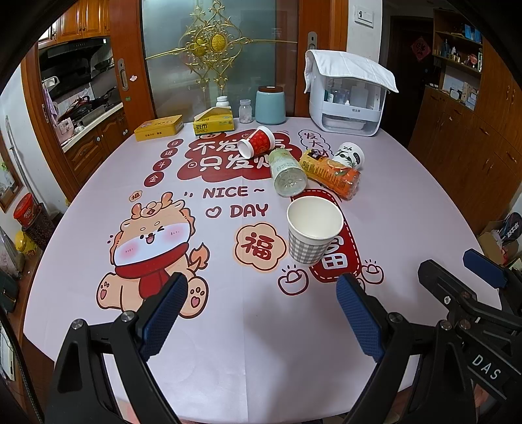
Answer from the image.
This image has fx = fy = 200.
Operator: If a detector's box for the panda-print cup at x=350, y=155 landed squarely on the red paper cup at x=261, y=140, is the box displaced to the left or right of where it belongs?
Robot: left
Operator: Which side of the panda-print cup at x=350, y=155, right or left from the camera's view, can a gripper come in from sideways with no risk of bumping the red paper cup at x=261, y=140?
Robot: right
